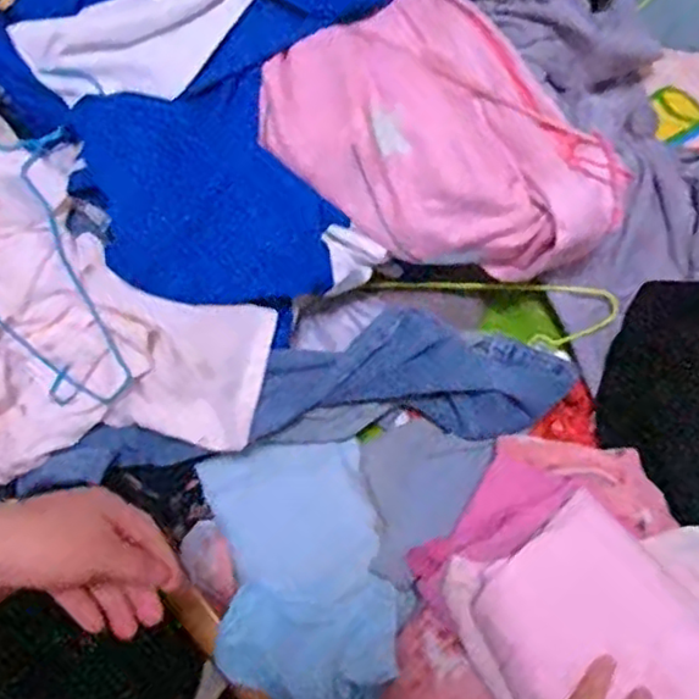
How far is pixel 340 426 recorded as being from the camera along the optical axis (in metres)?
0.677

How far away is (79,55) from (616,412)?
561 mm

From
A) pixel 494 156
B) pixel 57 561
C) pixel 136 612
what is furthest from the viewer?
pixel 494 156

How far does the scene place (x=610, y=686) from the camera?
0.494 meters

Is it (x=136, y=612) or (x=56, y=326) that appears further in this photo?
(x=56, y=326)

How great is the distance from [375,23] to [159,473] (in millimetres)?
432

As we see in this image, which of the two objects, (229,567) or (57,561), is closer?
(57,561)

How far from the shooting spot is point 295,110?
617 millimetres

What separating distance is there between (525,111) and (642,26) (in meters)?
0.248

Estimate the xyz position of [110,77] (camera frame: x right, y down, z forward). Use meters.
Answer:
(-0.191, -0.220, 0.616)

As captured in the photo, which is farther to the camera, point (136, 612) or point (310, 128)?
point (310, 128)

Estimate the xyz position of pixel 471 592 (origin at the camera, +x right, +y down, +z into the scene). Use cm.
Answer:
(9.1, 17.9, 54.6)

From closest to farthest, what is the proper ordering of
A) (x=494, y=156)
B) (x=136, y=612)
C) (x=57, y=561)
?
(x=57, y=561) < (x=136, y=612) < (x=494, y=156)

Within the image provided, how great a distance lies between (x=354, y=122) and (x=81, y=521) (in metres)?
0.367

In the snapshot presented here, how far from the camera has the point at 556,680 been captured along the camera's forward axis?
1.604 feet

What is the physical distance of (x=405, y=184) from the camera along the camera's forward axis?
60.4cm

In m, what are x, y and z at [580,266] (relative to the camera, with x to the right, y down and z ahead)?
(0.226, -0.081, 0.708)

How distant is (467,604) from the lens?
0.544 m

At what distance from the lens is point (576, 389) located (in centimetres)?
67.8

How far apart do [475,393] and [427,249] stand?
12.7 cm

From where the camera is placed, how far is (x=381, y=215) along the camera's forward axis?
0.613 metres

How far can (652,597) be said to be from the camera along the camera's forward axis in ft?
1.737

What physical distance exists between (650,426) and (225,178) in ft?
1.427
